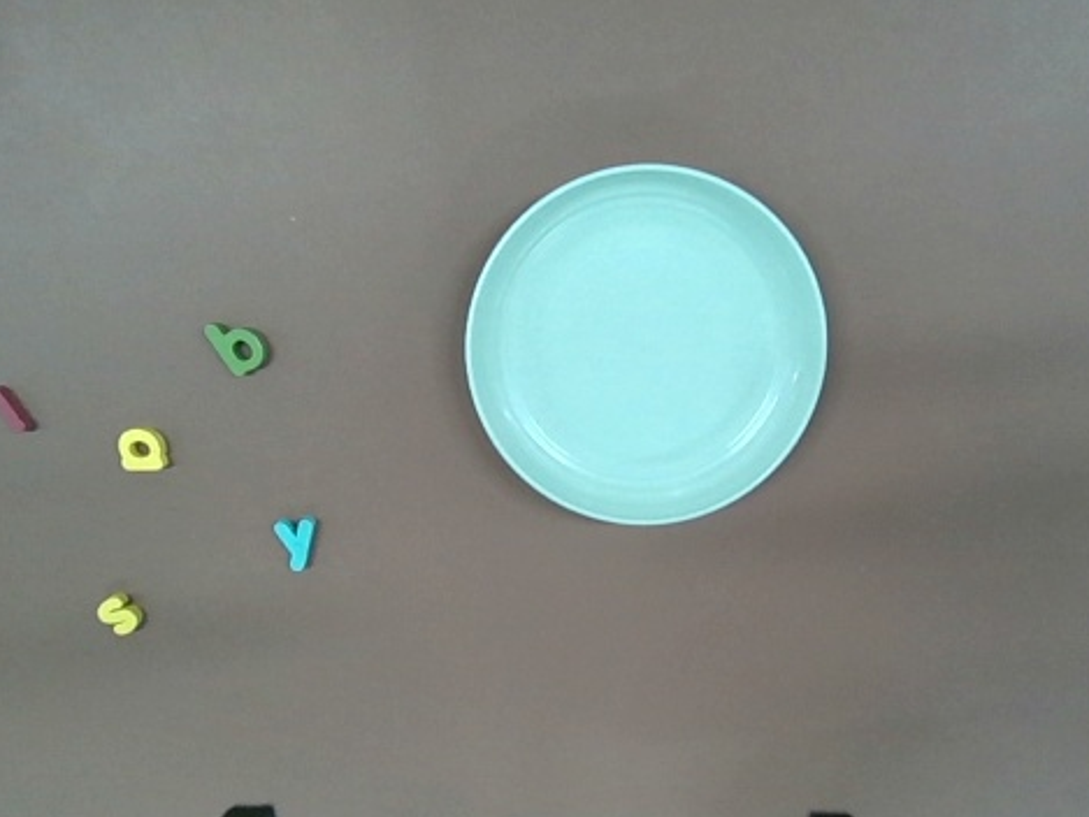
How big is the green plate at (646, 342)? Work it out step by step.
Physical size ~ 19.9 cm
Edges: (465, 345), (827, 345)
Apparent size = 827 - 465 = 362 px
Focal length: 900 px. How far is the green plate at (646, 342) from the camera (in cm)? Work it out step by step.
Depth = focal length * physical size / apparent size = 900 * 19.9 / 362 = 49.5 cm
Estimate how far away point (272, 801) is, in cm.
61.6
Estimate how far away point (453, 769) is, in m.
0.611
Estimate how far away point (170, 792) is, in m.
0.612
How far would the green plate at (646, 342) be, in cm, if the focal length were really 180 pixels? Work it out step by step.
Depth = focal length * physical size / apparent size = 180 * 19.9 / 362 = 9.9 cm
